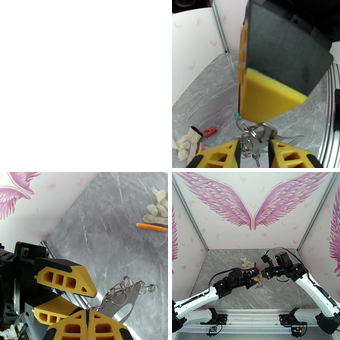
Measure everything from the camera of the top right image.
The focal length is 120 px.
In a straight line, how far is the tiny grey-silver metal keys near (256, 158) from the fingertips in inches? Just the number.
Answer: 10.7
